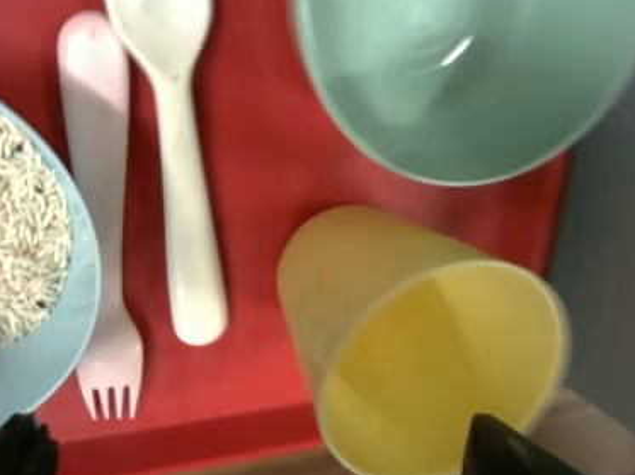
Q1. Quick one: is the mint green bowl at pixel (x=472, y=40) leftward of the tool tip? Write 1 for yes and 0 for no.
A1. 0

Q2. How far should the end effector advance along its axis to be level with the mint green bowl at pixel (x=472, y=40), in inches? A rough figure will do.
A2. 6

